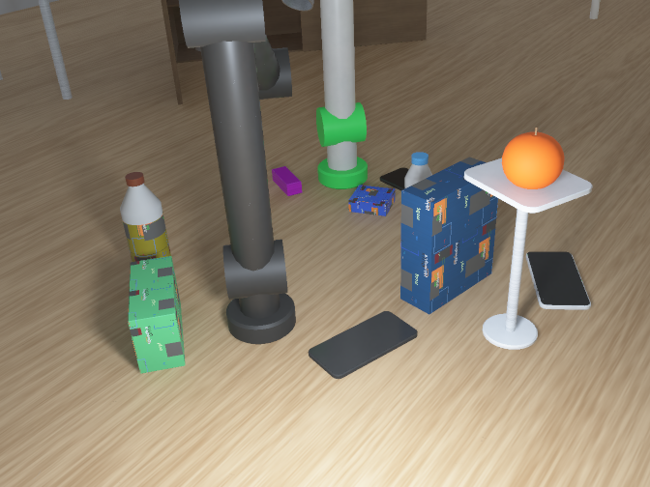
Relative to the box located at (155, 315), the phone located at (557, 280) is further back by 18 centimeters.
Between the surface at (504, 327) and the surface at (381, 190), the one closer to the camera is the surface at (504, 327).
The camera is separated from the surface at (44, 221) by 143 centimeters.
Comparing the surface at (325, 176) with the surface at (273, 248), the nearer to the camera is the surface at (273, 248).
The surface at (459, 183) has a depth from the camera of 105 centimeters.
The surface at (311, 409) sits 94 centimeters from the camera.
